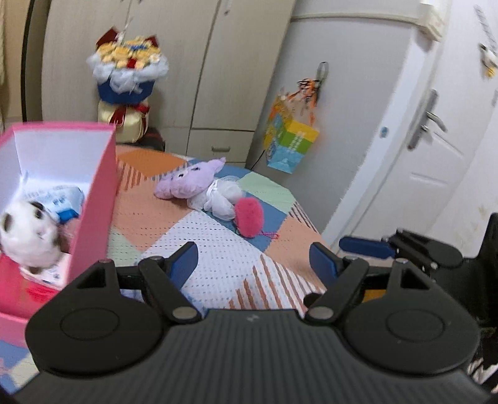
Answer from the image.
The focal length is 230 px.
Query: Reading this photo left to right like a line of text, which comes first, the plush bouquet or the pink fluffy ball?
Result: the plush bouquet
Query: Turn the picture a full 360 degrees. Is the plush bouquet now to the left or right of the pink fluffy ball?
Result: left
